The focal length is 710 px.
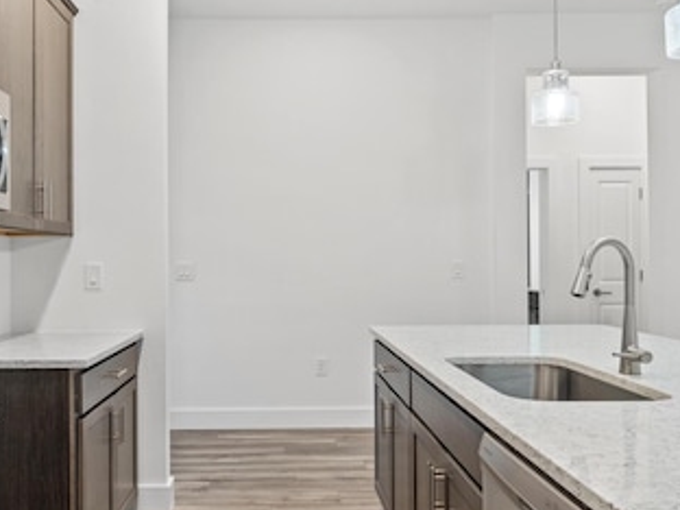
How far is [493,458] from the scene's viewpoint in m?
1.42

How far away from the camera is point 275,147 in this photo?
16.1 ft

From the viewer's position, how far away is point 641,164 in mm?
5157

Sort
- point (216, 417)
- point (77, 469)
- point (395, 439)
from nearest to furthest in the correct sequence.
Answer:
point (77, 469)
point (395, 439)
point (216, 417)

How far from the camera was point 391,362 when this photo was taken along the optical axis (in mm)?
2803

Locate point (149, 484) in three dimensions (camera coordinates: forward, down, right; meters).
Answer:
(3.17, 1.04, -0.87)

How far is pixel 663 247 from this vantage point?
507 cm

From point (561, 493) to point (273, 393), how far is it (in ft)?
12.8

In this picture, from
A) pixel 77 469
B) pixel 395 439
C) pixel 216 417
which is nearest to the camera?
pixel 77 469

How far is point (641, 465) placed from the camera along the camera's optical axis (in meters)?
1.10

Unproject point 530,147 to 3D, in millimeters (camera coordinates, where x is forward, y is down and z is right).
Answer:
(5217, -775, 1355)

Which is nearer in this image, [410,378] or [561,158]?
[410,378]

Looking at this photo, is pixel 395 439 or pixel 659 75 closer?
pixel 395 439

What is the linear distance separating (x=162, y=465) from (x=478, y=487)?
6.48 feet

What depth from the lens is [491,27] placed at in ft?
16.5

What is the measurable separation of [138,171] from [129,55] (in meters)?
0.54

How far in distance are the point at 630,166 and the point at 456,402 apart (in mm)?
4011

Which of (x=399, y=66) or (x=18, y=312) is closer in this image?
(x=18, y=312)

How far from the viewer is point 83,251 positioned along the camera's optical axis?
3168 millimetres

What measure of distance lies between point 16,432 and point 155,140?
1518 mm

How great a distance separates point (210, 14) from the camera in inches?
188

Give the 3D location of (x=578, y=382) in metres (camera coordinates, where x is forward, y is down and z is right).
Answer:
(2.19, 0.38, 0.71)

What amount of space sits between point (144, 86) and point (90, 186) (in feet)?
1.73
